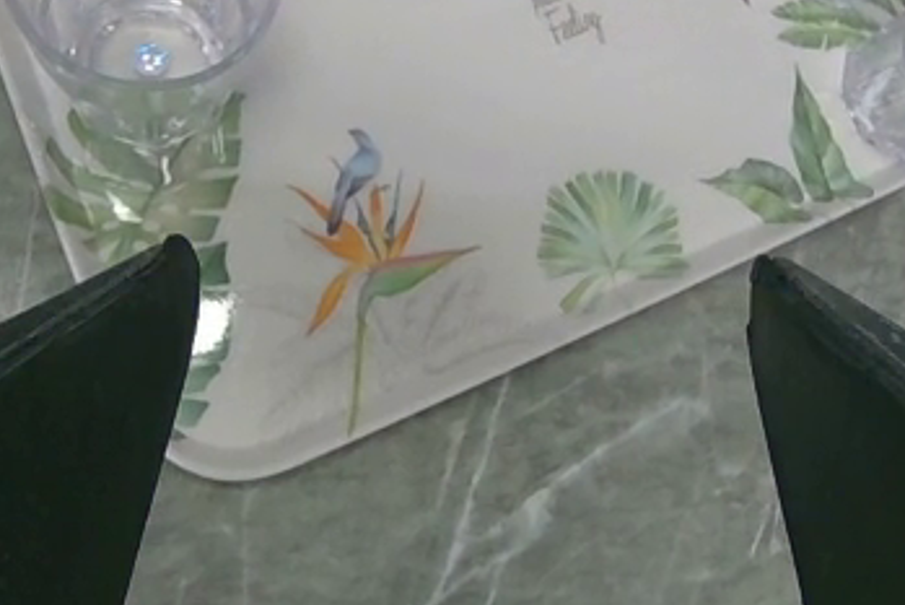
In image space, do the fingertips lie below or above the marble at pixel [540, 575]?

Above

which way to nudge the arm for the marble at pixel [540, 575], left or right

Right

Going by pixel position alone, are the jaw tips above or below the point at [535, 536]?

Above

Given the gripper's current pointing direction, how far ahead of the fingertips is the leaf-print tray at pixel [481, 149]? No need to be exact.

8 inches

